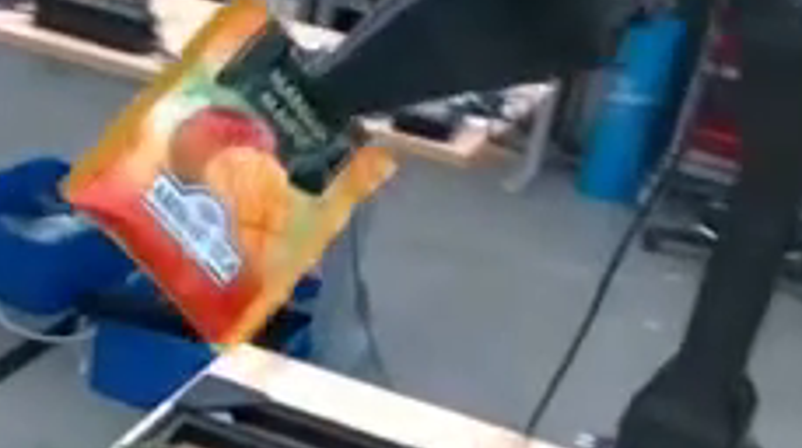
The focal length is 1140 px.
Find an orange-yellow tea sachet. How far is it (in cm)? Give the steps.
Pixel: (229, 173)
Endpoints: (145, 271), (312, 91)
Size in pixels = sqrt((312 - 145)^2 + (271 - 91)^2) = 246 px
True size ≈ 6.8 cm
Depth = focal length * true size / size in pixels = 1140 * 6.8 / 246 = 31.5 cm
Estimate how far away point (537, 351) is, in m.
3.15
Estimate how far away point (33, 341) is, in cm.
280.0
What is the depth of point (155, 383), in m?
2.58
